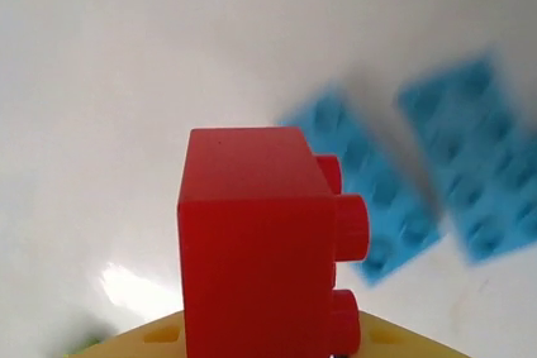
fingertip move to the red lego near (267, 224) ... 0.001 m left / 0.037 m up / 0.017 m back
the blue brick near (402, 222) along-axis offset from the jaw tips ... 0.072 m
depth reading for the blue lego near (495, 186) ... 0.160 m
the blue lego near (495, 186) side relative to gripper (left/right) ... Right
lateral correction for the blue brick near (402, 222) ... Right
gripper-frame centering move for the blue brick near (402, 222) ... 0.045 m right / 0.021 m down
